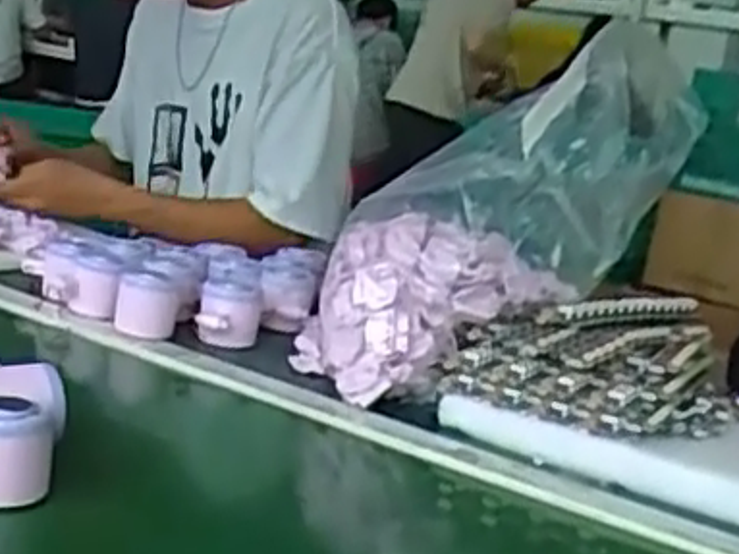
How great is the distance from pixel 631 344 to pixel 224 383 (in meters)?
0.33

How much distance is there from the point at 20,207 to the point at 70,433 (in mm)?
637

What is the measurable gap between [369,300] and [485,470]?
17.2cm

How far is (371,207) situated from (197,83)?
1.680ft

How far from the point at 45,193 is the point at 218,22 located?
30.2cm

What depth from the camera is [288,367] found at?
1026 mm

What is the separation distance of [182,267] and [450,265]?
31.2cm

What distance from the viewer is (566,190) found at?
35.73 inches

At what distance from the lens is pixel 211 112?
1428mm

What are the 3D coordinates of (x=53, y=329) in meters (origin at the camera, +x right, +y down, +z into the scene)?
(-0.285, 0.047, 1.045)

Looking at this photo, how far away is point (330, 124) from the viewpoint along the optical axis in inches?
53.45

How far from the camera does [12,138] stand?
52.20 inches

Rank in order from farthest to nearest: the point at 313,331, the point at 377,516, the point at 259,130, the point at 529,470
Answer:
the point at 259,130, the point at 313,331, the point at 377,516, the point at 529,470

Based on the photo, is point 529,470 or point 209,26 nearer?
point 529,470

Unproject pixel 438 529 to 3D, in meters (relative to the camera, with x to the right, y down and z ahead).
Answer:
(0.055, 0.205, 0.969)

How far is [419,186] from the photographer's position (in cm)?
99.6

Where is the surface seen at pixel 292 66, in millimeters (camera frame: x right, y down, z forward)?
(-88, -238, 1341)

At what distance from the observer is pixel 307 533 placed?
105.3 cm

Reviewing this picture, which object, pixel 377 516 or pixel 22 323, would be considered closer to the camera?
pixel 377 516

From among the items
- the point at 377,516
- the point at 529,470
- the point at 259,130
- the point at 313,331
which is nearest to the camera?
the point at 529,470

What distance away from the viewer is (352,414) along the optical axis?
93.9 centimetres

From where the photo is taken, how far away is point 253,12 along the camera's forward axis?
4.556 ft
